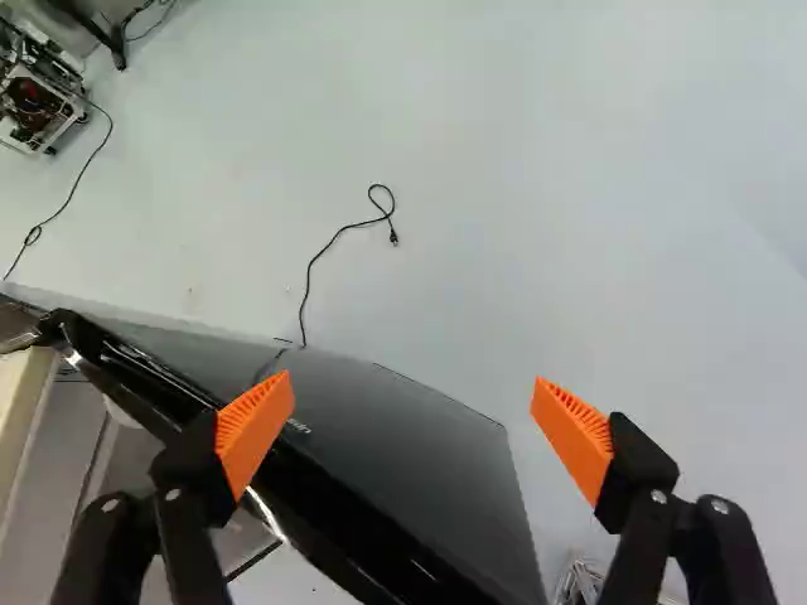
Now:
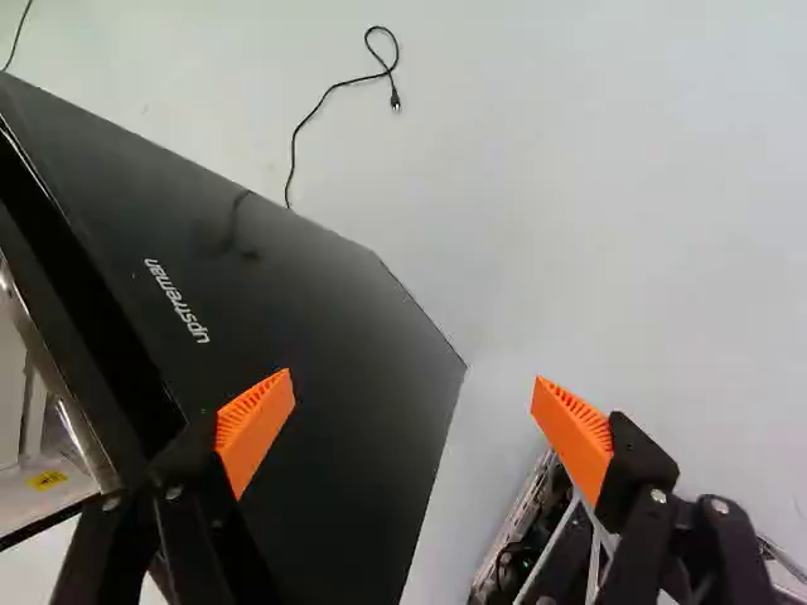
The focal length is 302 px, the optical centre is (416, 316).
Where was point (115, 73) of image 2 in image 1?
[160, 218]
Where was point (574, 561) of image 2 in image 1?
out of view
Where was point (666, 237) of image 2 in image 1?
[643, 342]
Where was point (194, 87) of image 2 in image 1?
[228, 230]
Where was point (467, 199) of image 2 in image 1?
[459, 315]
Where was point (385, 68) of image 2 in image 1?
[384, 214]
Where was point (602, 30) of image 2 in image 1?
[555, 179]
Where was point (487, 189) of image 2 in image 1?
[476, 306]
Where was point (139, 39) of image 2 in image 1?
[183, 192]
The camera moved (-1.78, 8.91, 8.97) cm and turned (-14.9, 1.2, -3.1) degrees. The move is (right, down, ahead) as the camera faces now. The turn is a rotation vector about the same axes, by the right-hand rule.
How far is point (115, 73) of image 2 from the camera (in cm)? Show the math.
Same point in image 1: (160, 218)
Lens distortion: too large to triangulate
Estimated depth ~ 118.2 cm
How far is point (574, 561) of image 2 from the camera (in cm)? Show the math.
Same point in image 1: out of view, so can't triangulate
Estimated depth ~ 51.9 cm
